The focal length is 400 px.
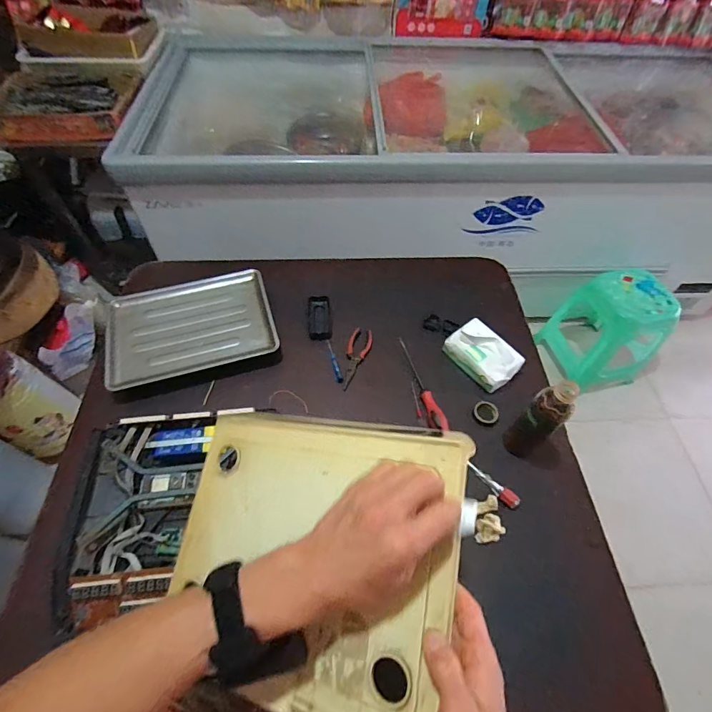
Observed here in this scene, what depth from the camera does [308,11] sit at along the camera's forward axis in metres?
1.76

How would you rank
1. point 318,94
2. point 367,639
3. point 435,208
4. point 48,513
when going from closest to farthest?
point 367,639 → point 48,513 → point 435,208 → point 318,94

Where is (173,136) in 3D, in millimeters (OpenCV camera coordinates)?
(-730, -875, 1603)

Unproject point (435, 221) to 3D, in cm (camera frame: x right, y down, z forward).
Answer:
(34.1, -57.4, 171.9)

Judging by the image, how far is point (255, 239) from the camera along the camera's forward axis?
65.20 inches

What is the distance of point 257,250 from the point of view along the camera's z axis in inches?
66.22

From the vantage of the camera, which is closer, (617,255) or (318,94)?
(617,255)

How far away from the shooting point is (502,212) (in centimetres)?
140.6

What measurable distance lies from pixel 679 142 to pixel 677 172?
435mm

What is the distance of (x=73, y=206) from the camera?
6.002ft

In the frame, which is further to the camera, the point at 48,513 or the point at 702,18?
the point at 702,18

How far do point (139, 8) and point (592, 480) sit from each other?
2750 mm

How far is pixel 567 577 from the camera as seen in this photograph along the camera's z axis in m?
0.65

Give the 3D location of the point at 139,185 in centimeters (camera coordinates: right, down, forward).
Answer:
(-70.3, -55.3, 130.1)

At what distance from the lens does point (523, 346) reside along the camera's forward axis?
2.921 ft

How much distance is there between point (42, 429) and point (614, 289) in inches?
77.54

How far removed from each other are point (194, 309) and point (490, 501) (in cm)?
72.5

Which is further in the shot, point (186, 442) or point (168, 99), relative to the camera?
point (168, 99)

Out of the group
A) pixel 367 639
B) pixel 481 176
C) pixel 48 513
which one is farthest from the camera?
pixel 481 176

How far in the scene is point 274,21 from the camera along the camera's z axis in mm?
1813

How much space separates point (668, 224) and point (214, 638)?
1911mm

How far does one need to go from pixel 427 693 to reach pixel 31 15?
294.5 centimetres

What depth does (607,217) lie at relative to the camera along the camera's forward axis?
153.7 centimetres
